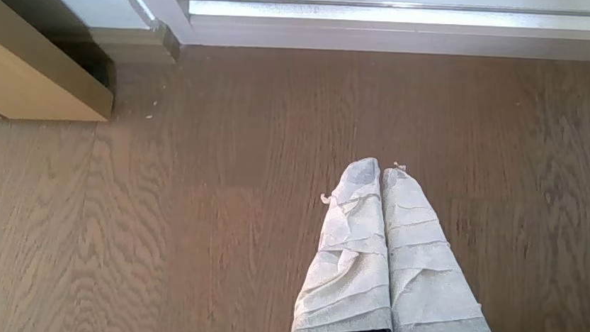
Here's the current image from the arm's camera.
Input: Camera distance of the spot at <115, 273> (metres)? Reply in plain English.
Output: The range from the camera to the spot at <115, 273> is 0.683m.
Input: What is the distance between the camera and the spot at <187, 182> (metres)? Reply in plain English.
Output: From the look of it, the spot at <187, 182> is 0.707m from the camera.
Input: i need the depth for the spot at <6, 123>
Use metres. Reply in plain English.
Output: From the lens, the spot at <6, 123> is about 0.758m away.
Input: Next, the distance between the spot at <187, 182> and the spot at <546, 46>. Use metres. Reply in plain English.
Output: From the spot at <187, 182> to the spot at <546, 46> it is 0.579m.
